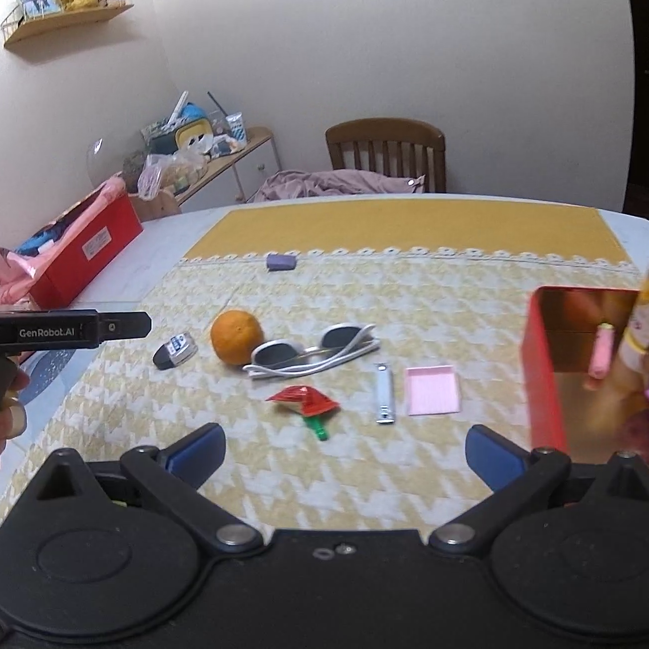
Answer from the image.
Q1. A person stands opposite the camera, facing it. Is 'reach left from the purple eraser' the right advice for getting the nail clipper?
A1. yes

Q2. If a tool must reach the purple eraser from the side not facing the pink lid, is that right or left, from the camera's view?
A2. left

Q3. Would the test x > width / 2 evaluate to true for the pink lid?
A3. yes

Q4. Tearing strips off a print of this image starting at its bottom, which of the purple eraser or the pink lid is torn away first?
A4. the pink lid

Q5. If this photo were flipped top-to-bottom, on which side would the red tin box seen at (x=545, y=379) appear, left or right?
A5. right

Q6. If the two vertical halves of the frame changed places, would the part of the red tin box seen at (x=545, y=379) be found to the right of the centre line?
A6. no

